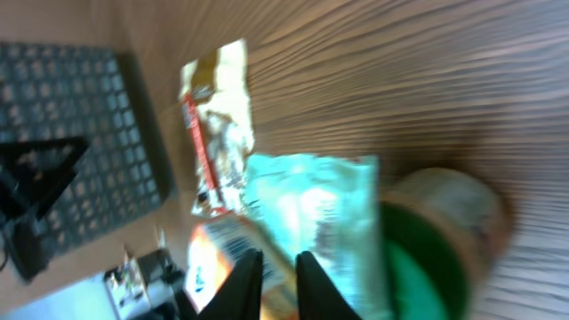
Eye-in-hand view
What move do the gripper fingers need, in their own frame, to reach the teal packet (inches)?
right: 0.5 inches, up: 0.4 inches, forward: 1.1 inches
I need to center on the barcode at column 237, row 244. Shift left or right?
left
How far does the hand need to go straight ahead to be even with the barcode at column 237, row 244 (inches)?
1.5 inches
